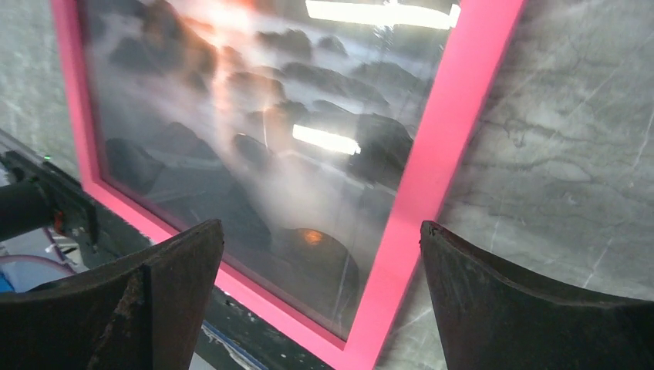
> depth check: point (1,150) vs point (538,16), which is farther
Point (1,150).
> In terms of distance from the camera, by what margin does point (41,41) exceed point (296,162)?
12.0 cm.
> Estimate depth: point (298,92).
19.3 cm.
